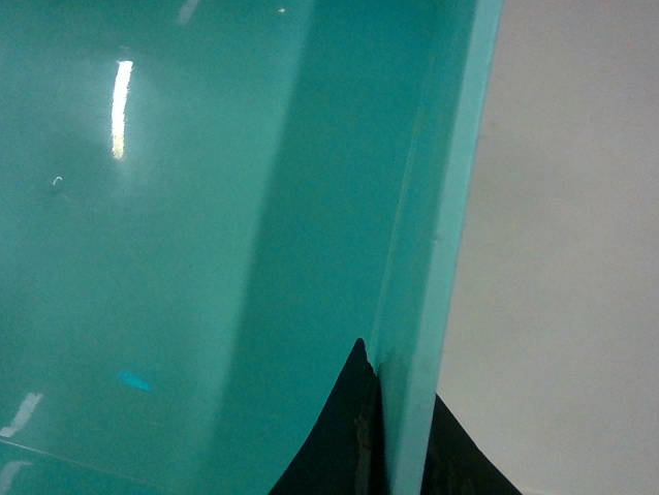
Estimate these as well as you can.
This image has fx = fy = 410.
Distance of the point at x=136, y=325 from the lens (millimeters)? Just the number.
167
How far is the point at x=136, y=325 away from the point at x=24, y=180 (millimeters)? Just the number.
78
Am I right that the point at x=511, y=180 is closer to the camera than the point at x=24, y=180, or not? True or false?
False.
